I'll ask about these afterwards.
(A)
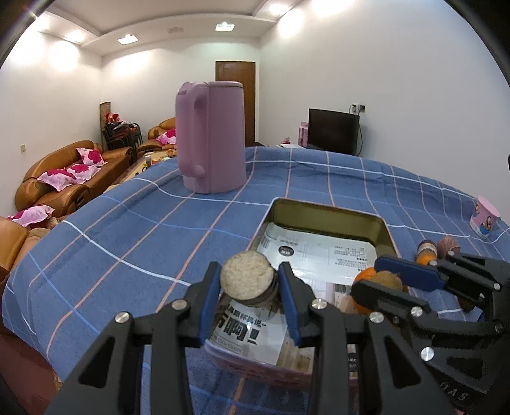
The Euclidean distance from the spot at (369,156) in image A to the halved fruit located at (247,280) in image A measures 1797 millimetres.
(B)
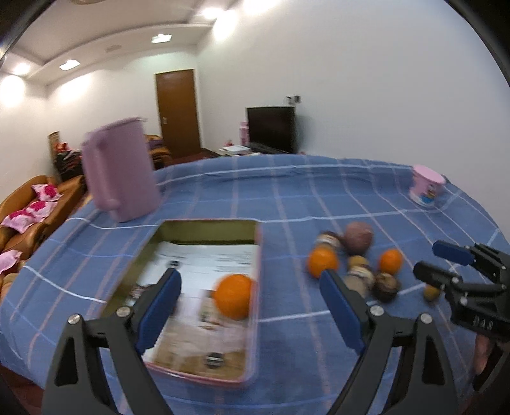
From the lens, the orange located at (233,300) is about 167 millimetres away.
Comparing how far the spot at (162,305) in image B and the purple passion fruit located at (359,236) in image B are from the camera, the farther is the purple passion fruit located at (359,236) in image B.
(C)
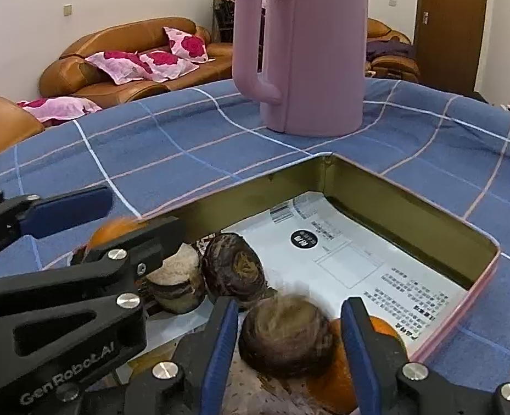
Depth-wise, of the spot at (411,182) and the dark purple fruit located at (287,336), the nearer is the dark purple fruit located at (287,336).
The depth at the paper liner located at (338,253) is 224 millimetres.
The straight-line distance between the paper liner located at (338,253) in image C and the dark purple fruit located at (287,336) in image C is 131 millimetres.
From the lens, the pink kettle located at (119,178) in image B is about 326 millimetres away.
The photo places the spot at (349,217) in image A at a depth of 229 millimetres.
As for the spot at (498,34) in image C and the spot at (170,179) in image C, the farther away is the spot at (498,34) in image C.
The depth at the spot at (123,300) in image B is 173 millimetres.
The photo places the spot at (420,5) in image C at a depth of 3210 millimetres.
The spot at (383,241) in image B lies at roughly 266 millimetres from the camera.
